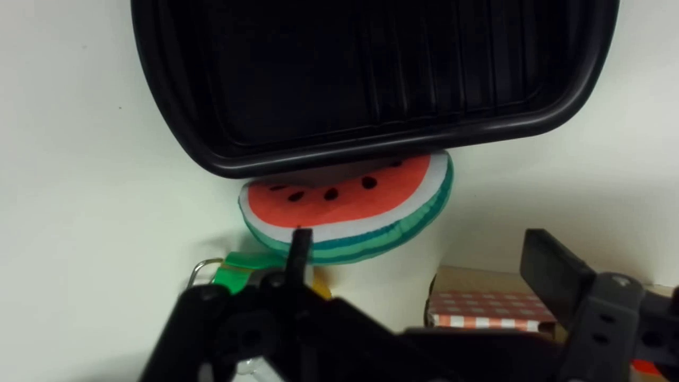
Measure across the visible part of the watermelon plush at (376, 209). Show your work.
Real size ≈ 11.9 cm
Opposite edges: (250, 230), (448, 198)
Size in pixels = sqrt((448 - 250)^2 + (230 - 198)^2) = 201 px
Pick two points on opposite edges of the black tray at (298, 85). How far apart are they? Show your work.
Real size ≈ 24.6 cm
Opposite edges: (150, 88), (592, 88)
Size in pixels = 592 - 150 = 442 px
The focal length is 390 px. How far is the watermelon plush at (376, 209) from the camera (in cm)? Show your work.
Depth = focal length * real size / size in pixels = 390 * 11.9 / 201 = 23.1 cm
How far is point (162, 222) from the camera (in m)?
0.287
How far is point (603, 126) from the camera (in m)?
0.237
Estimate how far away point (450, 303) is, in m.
0.194
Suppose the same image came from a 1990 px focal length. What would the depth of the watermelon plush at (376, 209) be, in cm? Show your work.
Depth = focal length * real size / size in pixels = 1990 * 11.9 / 201 = 117.8 cm
